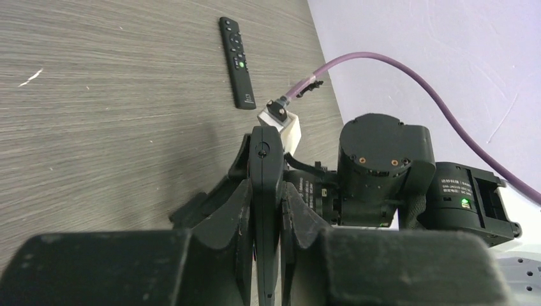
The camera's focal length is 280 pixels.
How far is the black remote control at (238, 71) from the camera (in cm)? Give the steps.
Real span ≈ 15.4 cm
Edges: (227, 17), (246, 109)
Span in pixels = sqrt((246 - 227)^2 + (109 - 17)^2) = 94 px
Distance from the camera = focal length * real span / span in pixels = 280 * 15.4 / 94 = 45.9 cm
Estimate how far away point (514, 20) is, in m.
0.568
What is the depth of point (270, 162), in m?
0.107
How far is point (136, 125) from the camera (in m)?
0.299
